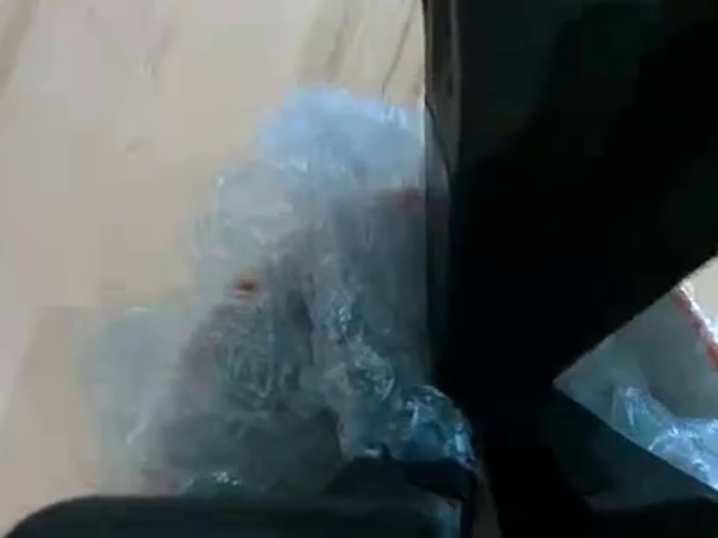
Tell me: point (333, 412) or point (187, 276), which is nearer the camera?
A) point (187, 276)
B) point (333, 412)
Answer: B
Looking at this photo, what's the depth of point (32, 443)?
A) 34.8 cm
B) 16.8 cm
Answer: B
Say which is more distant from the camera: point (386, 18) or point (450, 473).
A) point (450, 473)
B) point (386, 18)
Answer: B
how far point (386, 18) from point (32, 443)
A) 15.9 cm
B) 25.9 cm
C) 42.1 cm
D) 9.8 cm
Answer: A
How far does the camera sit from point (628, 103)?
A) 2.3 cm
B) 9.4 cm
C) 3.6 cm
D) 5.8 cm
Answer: D
